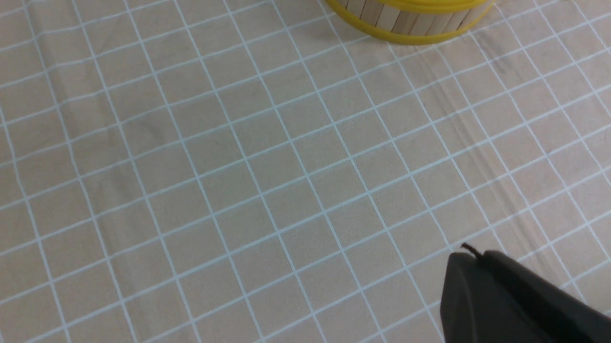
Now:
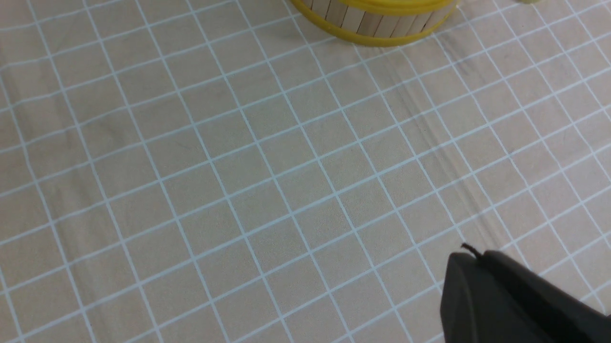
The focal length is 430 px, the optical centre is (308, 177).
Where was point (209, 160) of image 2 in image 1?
[244, 158]
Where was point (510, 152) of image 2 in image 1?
[547, 152]
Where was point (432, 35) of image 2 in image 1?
[468, 33]
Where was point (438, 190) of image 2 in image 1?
[473, 190]
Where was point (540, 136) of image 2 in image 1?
[580, 136]
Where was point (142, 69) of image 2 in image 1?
[181, 69]
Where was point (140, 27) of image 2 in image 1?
[179, 28]
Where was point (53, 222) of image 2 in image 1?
[95, 216]
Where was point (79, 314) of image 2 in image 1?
[118, 305]
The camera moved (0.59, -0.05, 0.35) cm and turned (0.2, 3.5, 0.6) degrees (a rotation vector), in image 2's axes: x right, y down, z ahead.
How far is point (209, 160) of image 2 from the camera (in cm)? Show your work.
Match in image 1: (244, 158)
Lens distortion: small
Without the rotation = (244, 158) rotated by (-0.2, -3.5, -0.6) degrees = (217, 160)
Shift in x = 217 − 209 = 8 px, too small to triangulate
Depth by eye ≈ 41.3 cm
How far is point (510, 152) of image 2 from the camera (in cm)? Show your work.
Match in image 1: (547, 152)
Lens distortion: small
Without the rotation = (547, 152) rotated by (-0.2, -3.5, -0.6) degrees = (513, 152)
Shift in x = 513 − 510 = 3 px, too small to triangulate
Depth by eye ≈ 47.8 cm
